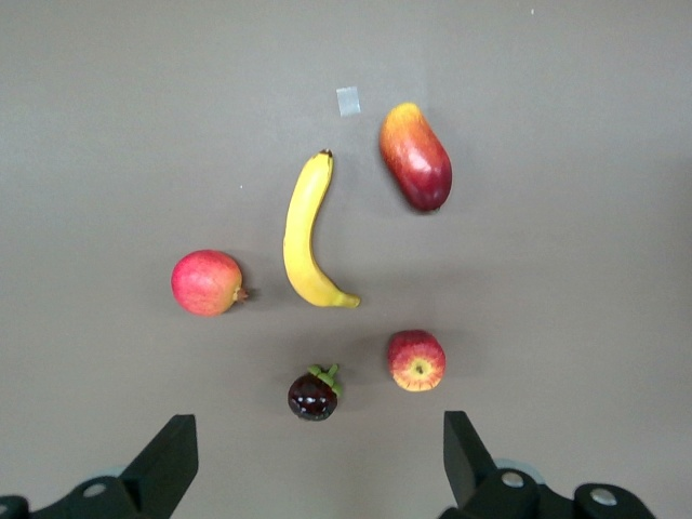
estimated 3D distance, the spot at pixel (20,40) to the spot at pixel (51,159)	13.2 cm.
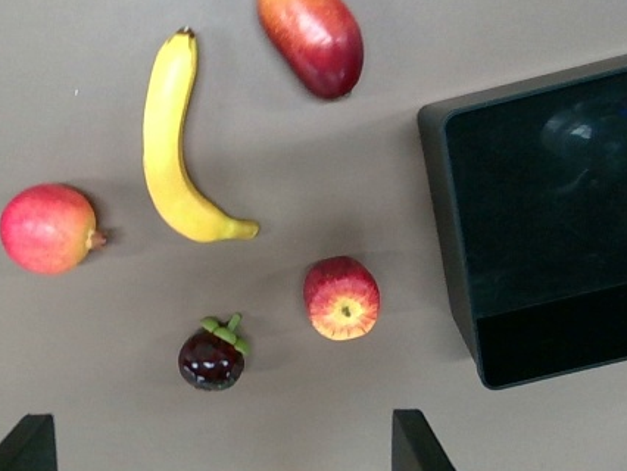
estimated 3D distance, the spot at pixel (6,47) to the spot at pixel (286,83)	24.0 cm.
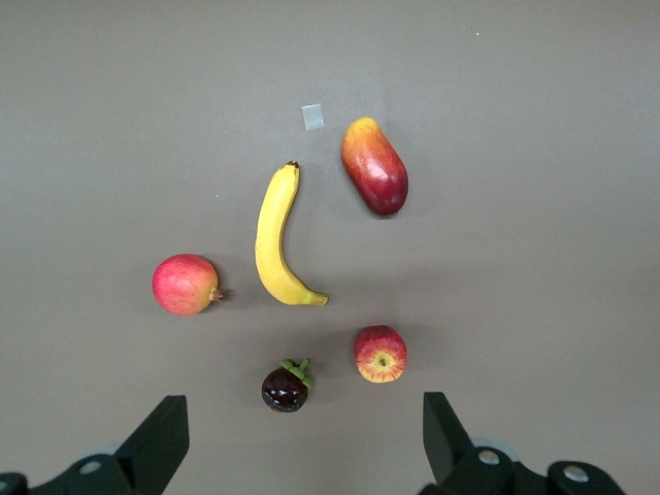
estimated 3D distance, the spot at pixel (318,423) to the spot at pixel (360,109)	43.4 cm.
